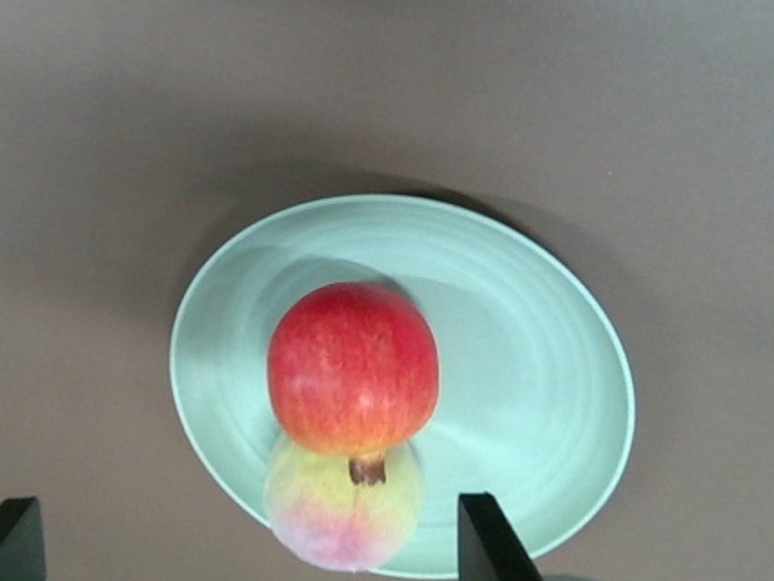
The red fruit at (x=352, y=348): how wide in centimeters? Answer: 7.4 centimeters
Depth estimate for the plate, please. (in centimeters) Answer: 34.7 centimeters
